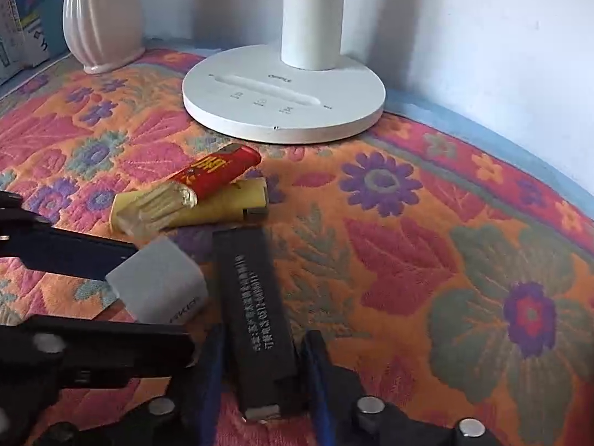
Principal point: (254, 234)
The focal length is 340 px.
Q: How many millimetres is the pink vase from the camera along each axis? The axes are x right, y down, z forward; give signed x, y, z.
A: -155, -239, 238
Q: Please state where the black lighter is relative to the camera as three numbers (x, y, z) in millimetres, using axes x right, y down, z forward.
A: -1, 22, 120
